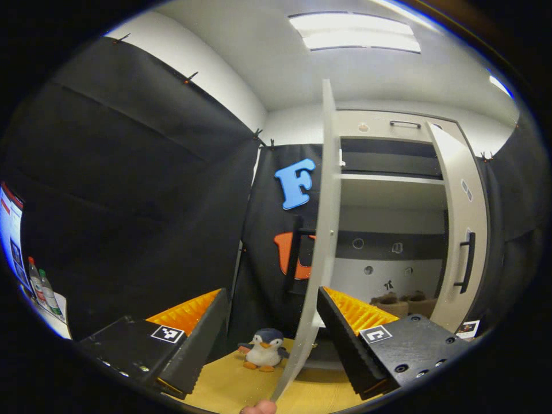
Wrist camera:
> Tell me how far into the scene point (x=372, y=330) sits, measured from the camera.
A. 9.3cm
B. 6.5cm
B.
> which one closer to camera, point (x=227, y=90) or point (x=266, y=92)?
A. point (x=266, y=92)
B. point (x=227, y=90)
B.
> Guess how far point (x=167, y=217) is from the lens.
A. 114.4cm
B. 340.2cm
C. 197.3cm
D. 66.4cm
D.
